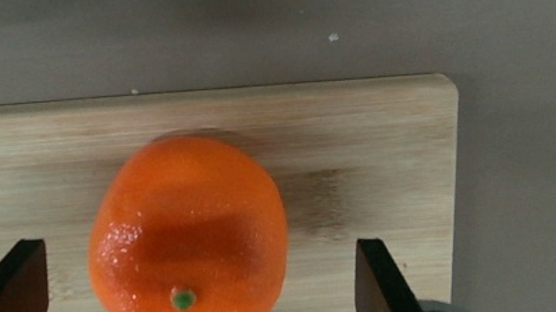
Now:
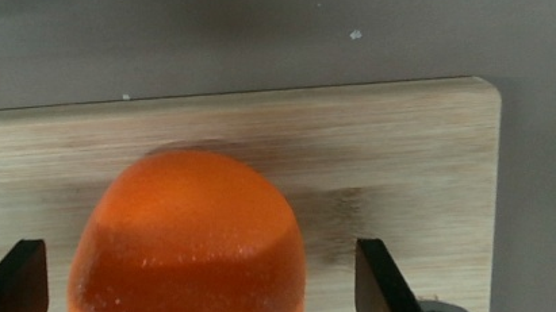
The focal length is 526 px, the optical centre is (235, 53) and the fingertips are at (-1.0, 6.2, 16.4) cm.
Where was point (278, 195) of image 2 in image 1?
[264, 174]
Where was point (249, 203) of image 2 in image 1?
[240, 179]
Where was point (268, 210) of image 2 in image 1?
[255, 185]
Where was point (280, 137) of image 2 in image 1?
[268, 125]
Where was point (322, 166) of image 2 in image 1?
[304, 151]
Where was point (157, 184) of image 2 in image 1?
[162, 164]
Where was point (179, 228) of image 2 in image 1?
[181, 200]
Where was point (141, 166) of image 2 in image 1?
[148, 150]
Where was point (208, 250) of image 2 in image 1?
[205, 217]
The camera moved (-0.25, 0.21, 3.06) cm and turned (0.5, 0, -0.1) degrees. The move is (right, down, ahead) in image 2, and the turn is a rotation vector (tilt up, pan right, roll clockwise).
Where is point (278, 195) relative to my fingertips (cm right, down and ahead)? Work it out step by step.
Match in image 1: (264, 174)
Lens distortion: small
With the camera's turn undone = (264, 174) rotated by (-0.5, 0, 0.1) degrees = (264, 179)
Shift in y = 179 - 195 = -16 px
Pixels from centre = 179 - 53 = 126 px
Depth = (focal length * move down - pixels from centre * move ahead) / shift = (526 * 0.21 - 126 * 3.06) / (-16) = (110.46 - 385.56) / (-16) = -275.1 / (-16) = 17.2 cm
Right of the camera = (x - centre x) * depth / focal length = (278 - 235) * 17.2 / 526 = 1.4 cm
Down from the camera = (y - centre y) * depth / focal length = (195 - 53) * 17.2 / 526 = 4.6 cm
Offset = (right, down, depth) - fingertips = (1.4, 4.6, 17.2) - (-1.0, 6.2, 16.4) = (2.4, -1.6, 0.8) cm
Between the fingers? maybe
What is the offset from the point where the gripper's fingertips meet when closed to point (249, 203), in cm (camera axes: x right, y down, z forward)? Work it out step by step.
Match in image 1: (240, 179)
Lens distortion: small
With the camera's turn undone = (240, 179) rotated by (-0.5, 0, 0.1) degrees = (240, 184)
Shift in y = 184 - 203 = -19 px
Pixels from centre = 184 - 53 = 131 px
Depth = (focal length * move down - pixels from centre * move ahead) / shift = (526 * 0.21 - 131 * 3.06) / (-19) = (110.46 - 400.86) / (-19) = -290.4 / (-19) = 15.3 cm
Right of the camera = (x - centre x) * depth / focal length = (249 - 235) * 15.3 / 526 = 0.4 cm
Down from the camera = (y - centre y) * depth / focal length = (203 - 53) * 15.3 / 526 = 4.4 cm
Offset = (right, down, depth) - fingertips = (0.4, 4.4, 15.3) - (-1.0, 6.2, 16.4) = (1.4, -1.8, -1.1) cm
Between the fingers? no
